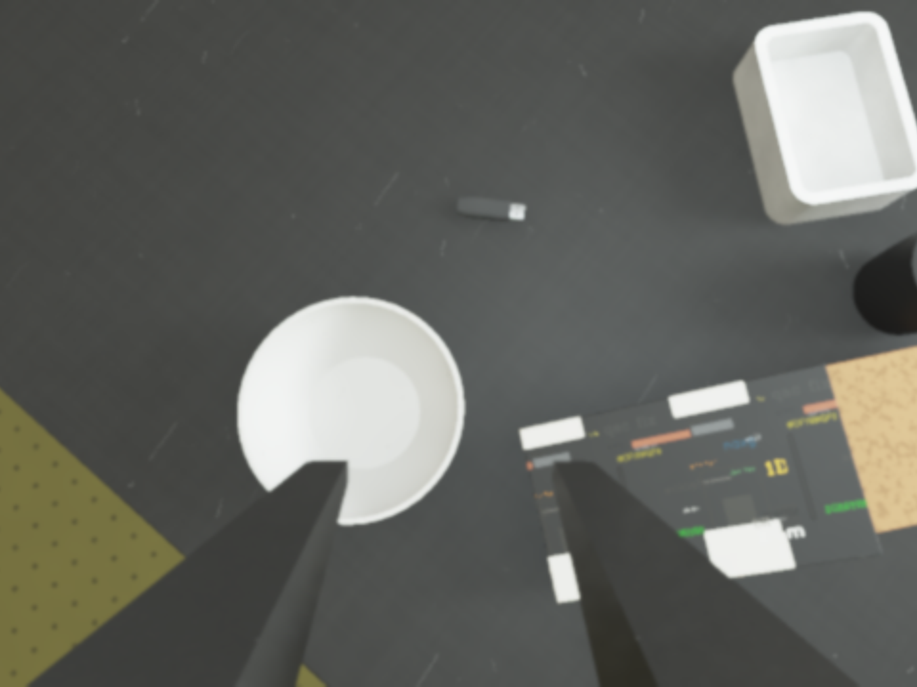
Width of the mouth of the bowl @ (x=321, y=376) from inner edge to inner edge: 9.6 cm
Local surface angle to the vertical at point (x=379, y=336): 35 deg
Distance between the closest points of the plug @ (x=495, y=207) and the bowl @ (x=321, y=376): 6.9 cm
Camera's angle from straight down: 9 deg
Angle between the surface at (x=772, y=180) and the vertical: 0 deg
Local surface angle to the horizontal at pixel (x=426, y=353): 60 deg
